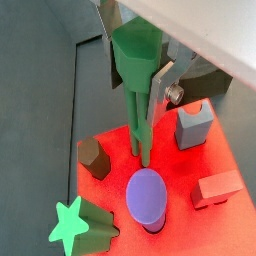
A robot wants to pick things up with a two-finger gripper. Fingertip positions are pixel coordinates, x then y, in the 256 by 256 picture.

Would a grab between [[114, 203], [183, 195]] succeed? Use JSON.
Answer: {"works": true}

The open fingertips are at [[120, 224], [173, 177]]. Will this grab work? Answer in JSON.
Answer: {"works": true}

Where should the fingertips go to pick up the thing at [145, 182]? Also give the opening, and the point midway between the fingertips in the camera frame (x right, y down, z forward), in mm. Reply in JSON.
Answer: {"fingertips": [[122, 219], [174, 186]], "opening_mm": 55, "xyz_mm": [23, 53, 149]}

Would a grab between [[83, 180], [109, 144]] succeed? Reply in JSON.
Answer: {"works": true}

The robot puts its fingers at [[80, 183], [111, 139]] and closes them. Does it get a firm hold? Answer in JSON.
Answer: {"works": true}

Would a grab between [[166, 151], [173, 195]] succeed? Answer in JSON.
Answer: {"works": false, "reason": "misses"}

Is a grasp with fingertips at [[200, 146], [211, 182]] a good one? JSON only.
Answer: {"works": false, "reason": "finger_hits_object"}

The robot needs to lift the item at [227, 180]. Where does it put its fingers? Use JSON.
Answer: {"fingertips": [[205, 171], [219, 215]]}

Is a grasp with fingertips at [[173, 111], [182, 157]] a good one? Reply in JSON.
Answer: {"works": true}

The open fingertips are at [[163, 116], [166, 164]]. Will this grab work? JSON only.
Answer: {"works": false, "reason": "slips"}

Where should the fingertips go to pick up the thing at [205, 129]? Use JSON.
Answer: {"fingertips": [[160, 131], [223, 128]]}

